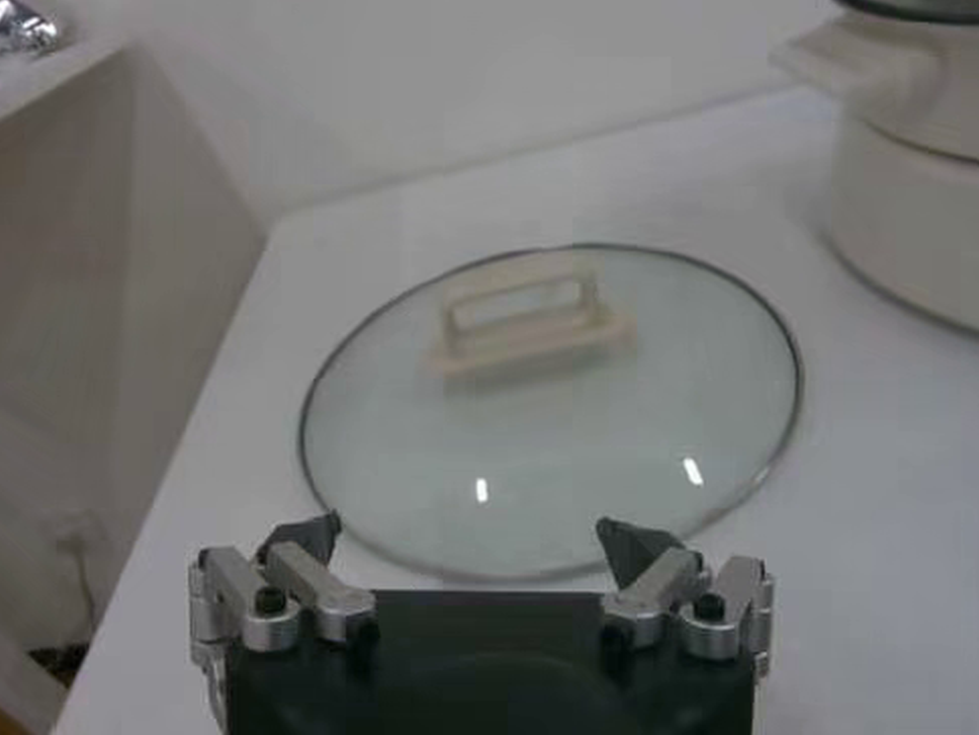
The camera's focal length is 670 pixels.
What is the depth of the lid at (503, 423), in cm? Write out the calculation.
Real size ≈ 26.9 cm
Endpoints: (314, 487), (785, 330)
Size in pixels = √((785 − 314)² + (487 − 330)²) = 496 px
Distance = focal length × real size / size in pixels = 670 × 26.9 / 496 = 36.3 cm
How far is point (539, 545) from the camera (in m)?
0.30
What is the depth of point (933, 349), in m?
0.33
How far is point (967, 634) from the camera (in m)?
0.23
